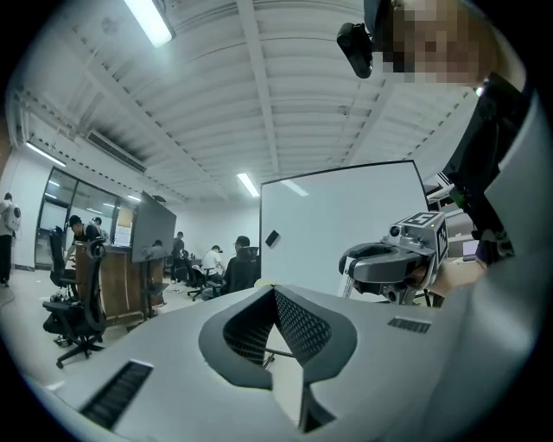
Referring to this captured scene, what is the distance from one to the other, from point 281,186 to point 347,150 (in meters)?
2.200

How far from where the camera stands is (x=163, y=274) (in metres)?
3.556

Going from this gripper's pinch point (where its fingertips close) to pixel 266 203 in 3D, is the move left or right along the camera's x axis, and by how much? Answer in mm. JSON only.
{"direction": "left", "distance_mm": 66}

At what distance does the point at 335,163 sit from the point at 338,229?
2.545 m

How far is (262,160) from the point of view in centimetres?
262.7

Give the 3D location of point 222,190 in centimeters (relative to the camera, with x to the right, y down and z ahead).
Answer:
(-160.4, -85.9, 386.8)

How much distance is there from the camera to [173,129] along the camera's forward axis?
1553mm

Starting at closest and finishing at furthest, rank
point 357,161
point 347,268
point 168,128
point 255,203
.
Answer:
point 347,268, point 168,128, point 357,161, point 255,203

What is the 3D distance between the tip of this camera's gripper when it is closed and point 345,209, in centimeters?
80.6

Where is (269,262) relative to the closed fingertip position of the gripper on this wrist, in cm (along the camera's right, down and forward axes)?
(-4.2, 26.9, 78.8)

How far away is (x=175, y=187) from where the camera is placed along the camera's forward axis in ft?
11.821

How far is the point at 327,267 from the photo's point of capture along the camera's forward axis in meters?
0.752

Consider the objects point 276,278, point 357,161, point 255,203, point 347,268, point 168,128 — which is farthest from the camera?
point 255,203

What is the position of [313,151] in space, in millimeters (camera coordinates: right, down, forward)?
(774, -1312, 2354)

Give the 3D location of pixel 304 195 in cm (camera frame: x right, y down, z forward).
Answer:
(21.5, -15.7, 89.6)

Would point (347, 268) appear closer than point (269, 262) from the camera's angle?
Yes

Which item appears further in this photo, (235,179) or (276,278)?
(235,179)

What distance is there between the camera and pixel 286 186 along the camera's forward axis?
3.174ft

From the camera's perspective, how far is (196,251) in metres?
4.030

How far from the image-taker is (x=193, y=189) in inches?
150.09

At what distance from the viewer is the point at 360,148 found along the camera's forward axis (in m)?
1.901

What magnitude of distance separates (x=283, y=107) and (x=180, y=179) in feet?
10.715

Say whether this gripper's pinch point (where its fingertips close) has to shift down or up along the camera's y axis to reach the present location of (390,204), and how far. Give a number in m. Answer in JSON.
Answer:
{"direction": "up", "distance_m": 0.139}

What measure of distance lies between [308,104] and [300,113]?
17.7cm

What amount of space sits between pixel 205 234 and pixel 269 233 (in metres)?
3.976

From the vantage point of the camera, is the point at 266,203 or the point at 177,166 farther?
the point at 177,166

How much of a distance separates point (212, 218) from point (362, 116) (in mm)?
4719
